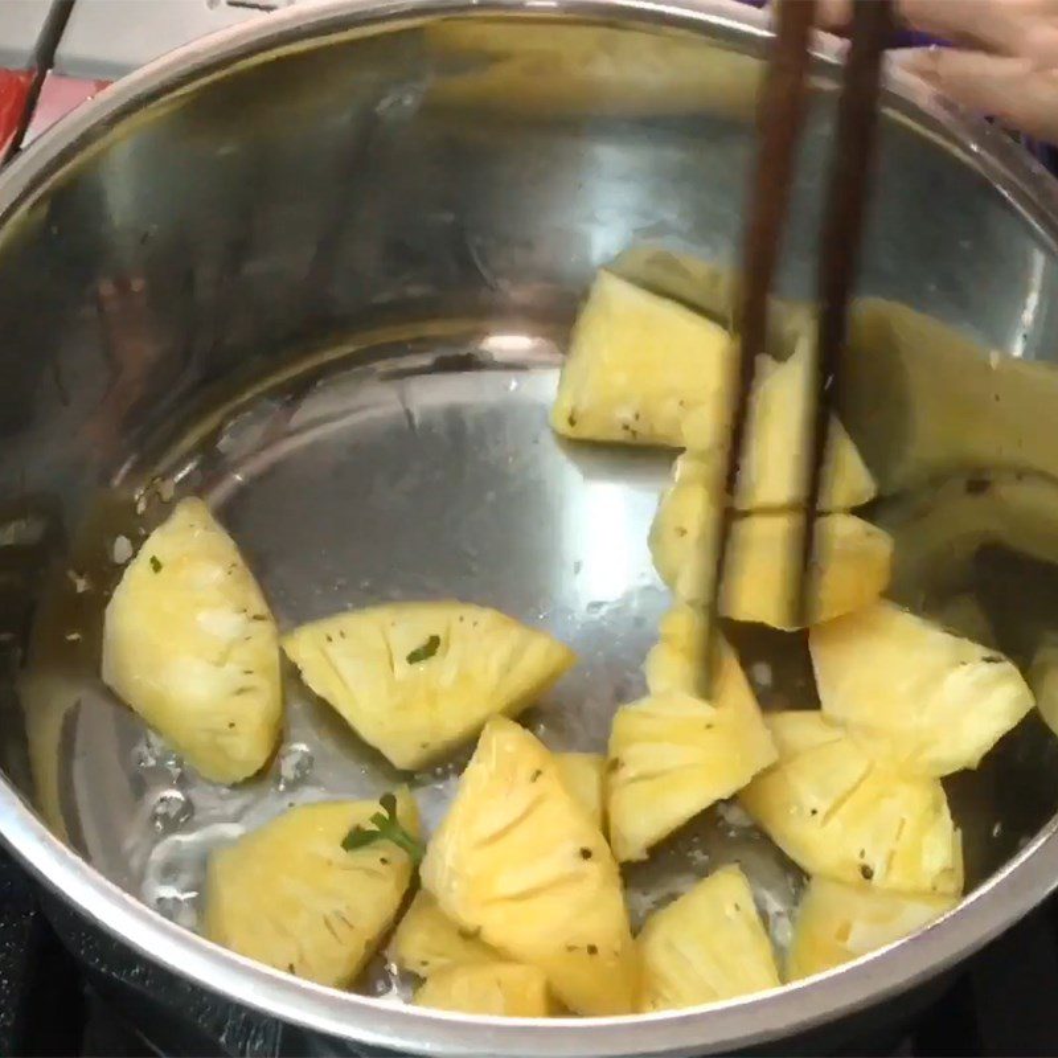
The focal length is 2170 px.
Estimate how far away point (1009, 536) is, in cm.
53.3
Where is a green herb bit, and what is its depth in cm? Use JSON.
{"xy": [384, 832], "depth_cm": 48.0}
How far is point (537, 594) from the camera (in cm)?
55.4
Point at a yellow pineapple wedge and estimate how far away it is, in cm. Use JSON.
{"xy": [534, 873], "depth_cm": 45.4}
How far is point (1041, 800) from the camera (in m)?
0.499
